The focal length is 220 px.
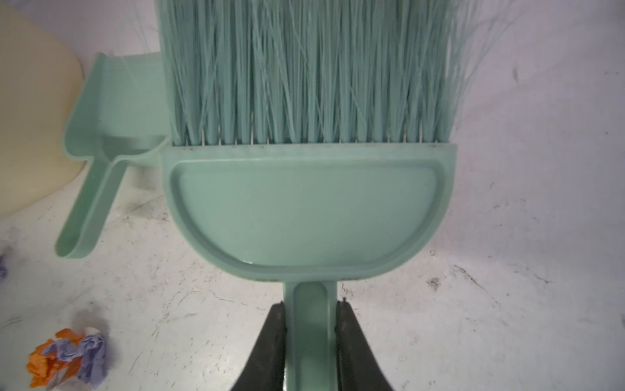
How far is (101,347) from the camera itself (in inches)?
7.84

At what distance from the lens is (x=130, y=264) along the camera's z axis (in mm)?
213

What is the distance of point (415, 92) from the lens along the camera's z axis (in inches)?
3.47

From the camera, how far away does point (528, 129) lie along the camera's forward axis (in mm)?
154

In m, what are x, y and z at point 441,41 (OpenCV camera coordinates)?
(0.053, -0.055, 0.088)

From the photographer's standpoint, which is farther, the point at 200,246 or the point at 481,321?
the point at 481,321

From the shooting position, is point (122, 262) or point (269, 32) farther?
point (122, 262)

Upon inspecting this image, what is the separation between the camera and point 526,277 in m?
0.143

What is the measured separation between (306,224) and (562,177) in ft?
0.592

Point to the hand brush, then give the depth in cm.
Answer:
(304, 209), 9.0 cm

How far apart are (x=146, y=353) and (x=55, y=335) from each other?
0.092m

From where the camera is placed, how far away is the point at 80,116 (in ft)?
0.756

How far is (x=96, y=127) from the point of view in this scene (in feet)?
0.798

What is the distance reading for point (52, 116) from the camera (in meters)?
0.221

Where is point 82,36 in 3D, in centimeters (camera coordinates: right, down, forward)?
(-28.8, -18.3, 27.9)

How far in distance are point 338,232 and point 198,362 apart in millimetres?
183

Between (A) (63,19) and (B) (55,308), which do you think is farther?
(A) (63,19)

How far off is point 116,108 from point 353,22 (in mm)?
285
